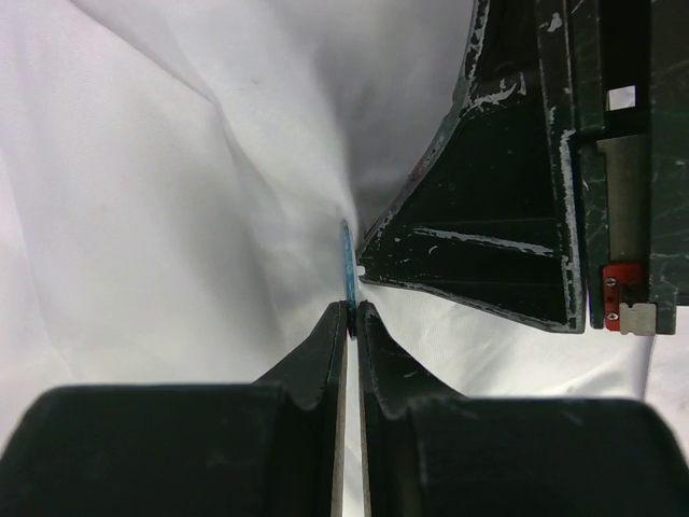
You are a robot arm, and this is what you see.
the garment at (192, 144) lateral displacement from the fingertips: 56mm left
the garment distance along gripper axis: 42mm
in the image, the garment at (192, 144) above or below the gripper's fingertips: above
